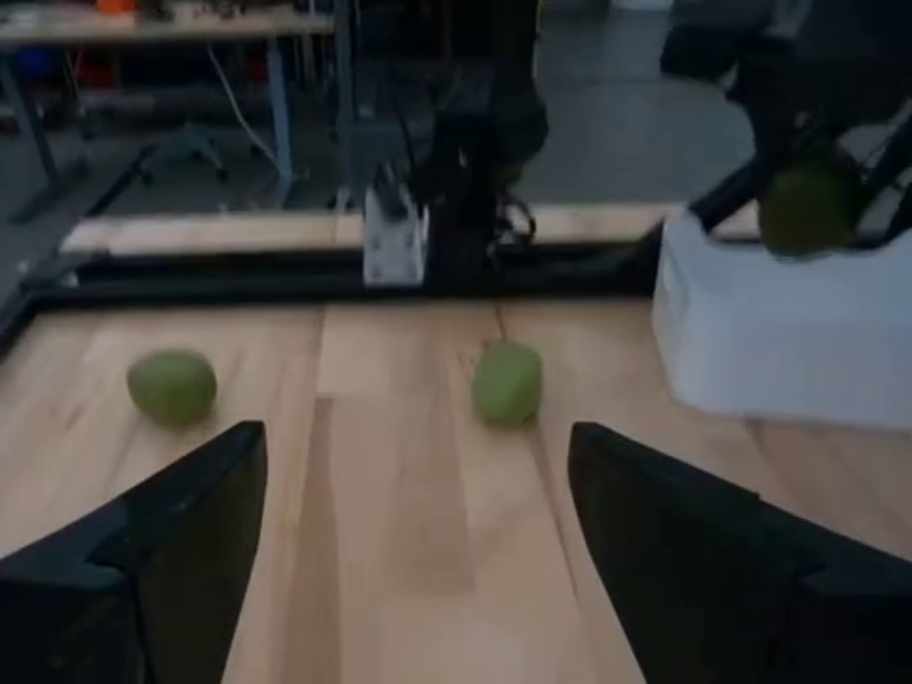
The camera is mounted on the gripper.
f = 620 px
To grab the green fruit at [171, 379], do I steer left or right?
left
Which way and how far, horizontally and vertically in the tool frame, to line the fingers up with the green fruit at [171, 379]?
left 0.137 m, then down 0.094 m
